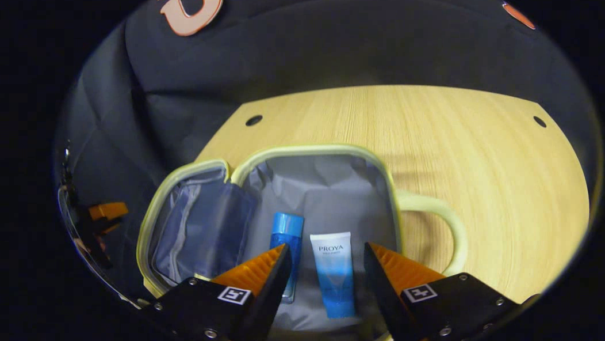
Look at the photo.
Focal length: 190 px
What distance is the white-to-blue squeeze tube located at (334, 271) from the camera at? Report lengths in cm. 15.7 cm
Depth reading at the blue cap located at (288, 224)? Report lengths in cm. 22.1 cm
depth of the creased black cloth wall located at (310, 41)
Report lengths in cm. 32.7 cm
How far away from the viewer does the pale wood-grain tabletop located at (471, 145) sit? Report lengths in cm. 22.9 cm
Pixel (221, 101) is how far from the camera? Report lengths in cm. 58.2 cm
At what distance from the camera does pixel (203, 182) appear? Report lengths in cm. 32.0 cm
So how far is the pale wood-grain tabletop located at (471, 145) from the blue cap located at (288, 224)? Report lengths in cm. 34.9 cm
From this vantage point, how far off is pixel (276, 122)? Report lengths in cm. 45.2 cm
